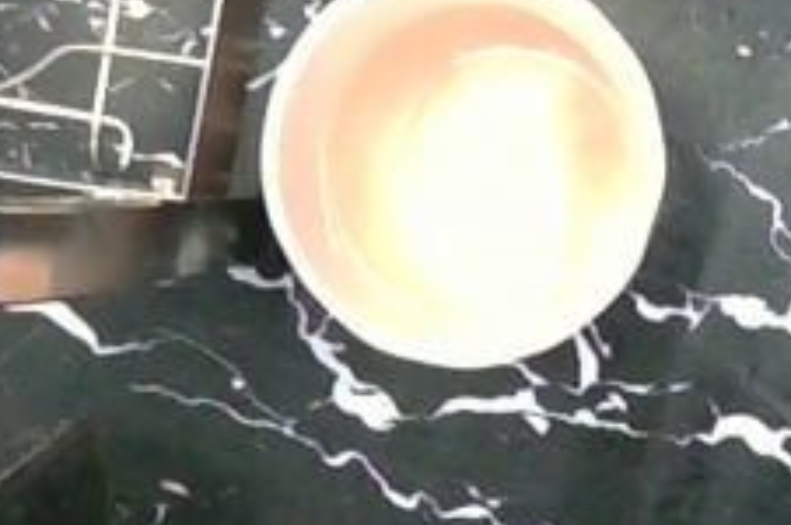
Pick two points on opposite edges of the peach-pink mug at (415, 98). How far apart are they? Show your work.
True size: about 8.6 cm
Edges: (275, 72), (667, 145)
Size in the image = sqrt((667 - 275)^2 + (145 - 72)^2) = 399 px
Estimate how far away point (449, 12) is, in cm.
32.3
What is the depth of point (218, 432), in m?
0.400
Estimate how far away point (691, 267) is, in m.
0.378
